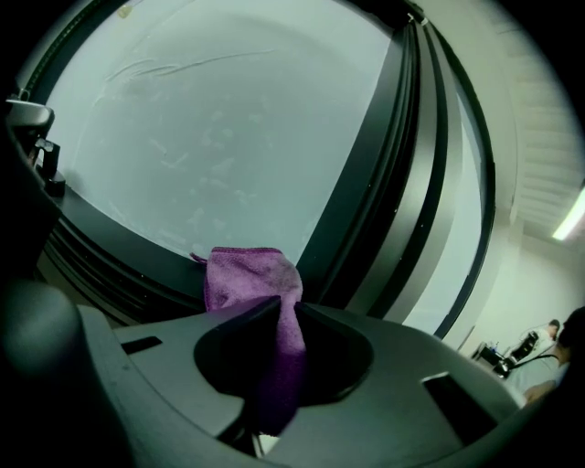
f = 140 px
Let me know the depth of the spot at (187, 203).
Roughly 12.1cm
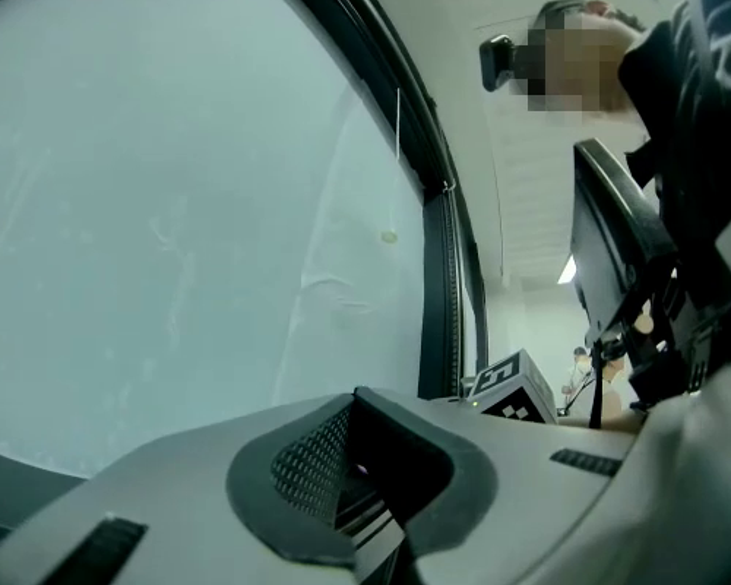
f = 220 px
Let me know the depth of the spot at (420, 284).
Roughly 54.8cm
